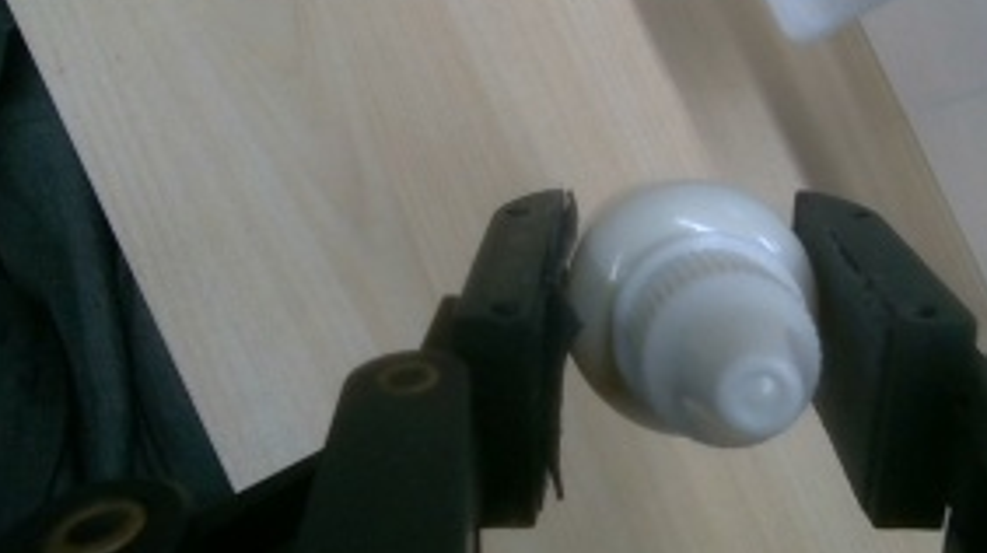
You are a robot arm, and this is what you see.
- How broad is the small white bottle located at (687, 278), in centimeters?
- I'd say 2.6 cm.
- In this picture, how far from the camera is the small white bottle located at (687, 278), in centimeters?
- I'd say 7.9 cm.
